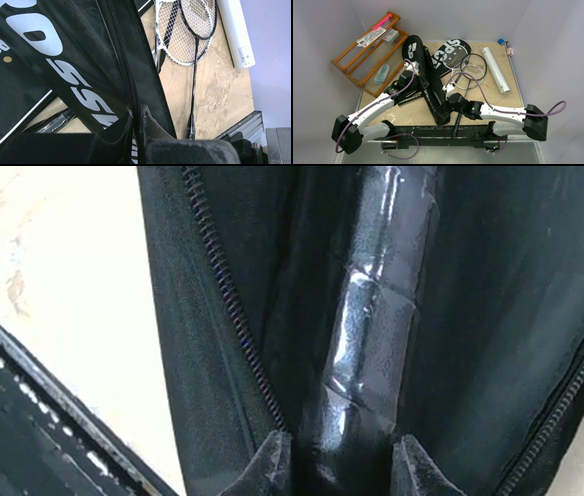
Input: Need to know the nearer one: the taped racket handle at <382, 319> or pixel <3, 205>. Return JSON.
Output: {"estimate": "taped racket handle at <382, 319>"}
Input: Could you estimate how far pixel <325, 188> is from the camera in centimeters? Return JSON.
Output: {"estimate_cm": 14.7}
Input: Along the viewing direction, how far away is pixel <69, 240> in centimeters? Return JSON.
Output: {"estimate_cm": 29.6}
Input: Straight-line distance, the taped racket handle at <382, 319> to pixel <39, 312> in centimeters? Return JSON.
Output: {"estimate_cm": 21.9}
